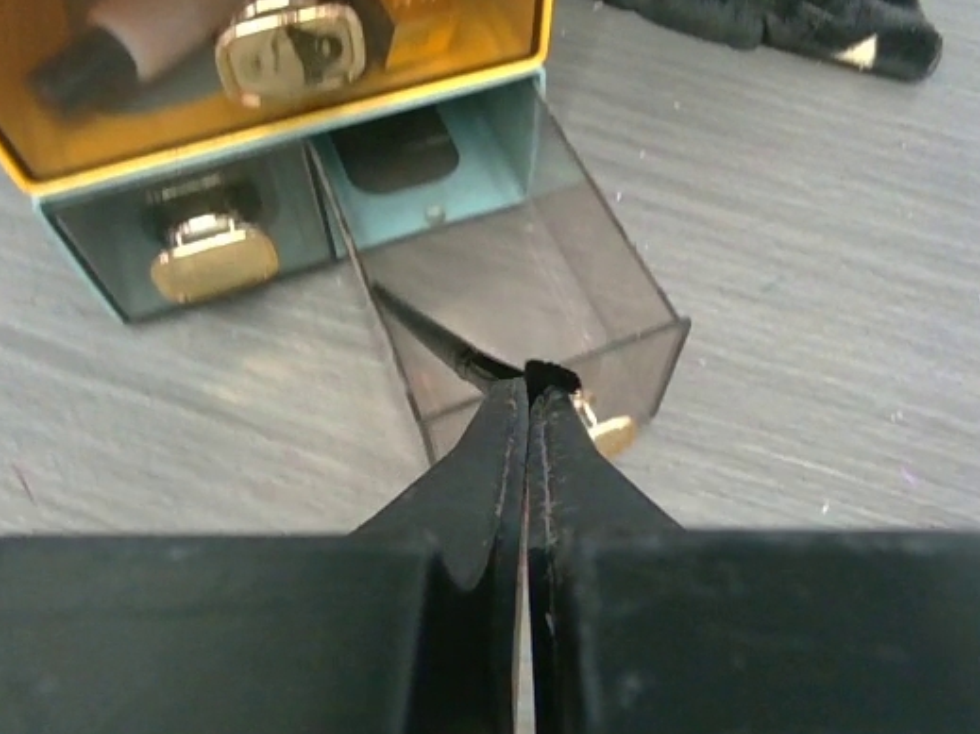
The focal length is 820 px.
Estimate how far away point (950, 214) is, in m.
0.350
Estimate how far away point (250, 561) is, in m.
0.034
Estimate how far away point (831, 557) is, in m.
0.034
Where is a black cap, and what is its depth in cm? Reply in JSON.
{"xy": [87, 76], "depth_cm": 21.5}
